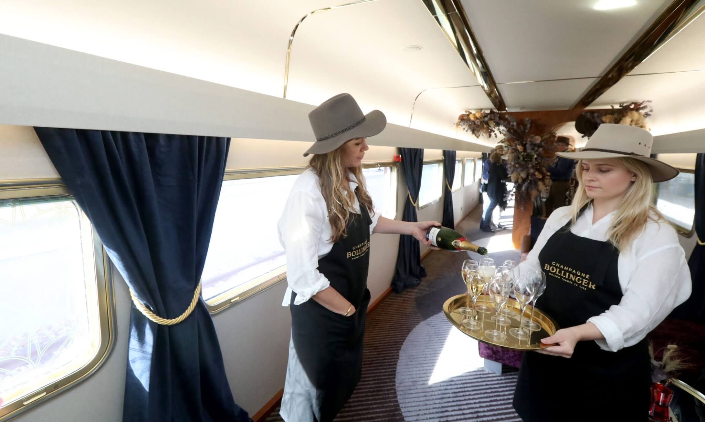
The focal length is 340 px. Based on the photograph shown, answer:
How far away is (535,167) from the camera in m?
5.23

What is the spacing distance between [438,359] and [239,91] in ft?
10.4

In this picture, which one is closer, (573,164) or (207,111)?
(207,111)

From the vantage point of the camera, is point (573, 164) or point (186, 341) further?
point (573, 164)

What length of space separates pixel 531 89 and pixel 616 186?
9.21ft

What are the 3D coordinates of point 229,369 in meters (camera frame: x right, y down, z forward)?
(-0.84, 1.08, 2.33)

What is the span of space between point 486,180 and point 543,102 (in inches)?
126

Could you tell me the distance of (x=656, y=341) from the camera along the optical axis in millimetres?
2730

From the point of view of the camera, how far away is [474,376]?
10.6ft

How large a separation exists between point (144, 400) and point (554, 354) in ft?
6.10

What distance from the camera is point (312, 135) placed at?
6.81ft

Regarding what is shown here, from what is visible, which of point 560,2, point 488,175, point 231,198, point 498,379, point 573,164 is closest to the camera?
point 560,2

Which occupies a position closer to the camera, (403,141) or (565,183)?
(403,141)

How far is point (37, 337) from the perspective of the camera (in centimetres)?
141

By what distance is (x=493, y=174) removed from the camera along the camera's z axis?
7426mm

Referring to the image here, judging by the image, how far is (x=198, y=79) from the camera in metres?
1.32

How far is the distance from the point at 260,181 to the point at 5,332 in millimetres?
1611

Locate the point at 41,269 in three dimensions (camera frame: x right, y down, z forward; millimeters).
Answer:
(-1269, 240, 1392)

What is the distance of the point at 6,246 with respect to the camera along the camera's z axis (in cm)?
127

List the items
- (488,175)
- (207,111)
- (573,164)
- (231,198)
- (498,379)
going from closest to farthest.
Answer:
(207,111), (231,198), (498,379), (573,164), (488,175)

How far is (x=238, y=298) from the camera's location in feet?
7.81

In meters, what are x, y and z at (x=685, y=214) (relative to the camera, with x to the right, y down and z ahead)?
(4.08, 0.04, 4.18)

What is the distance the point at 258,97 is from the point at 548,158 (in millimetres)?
4941
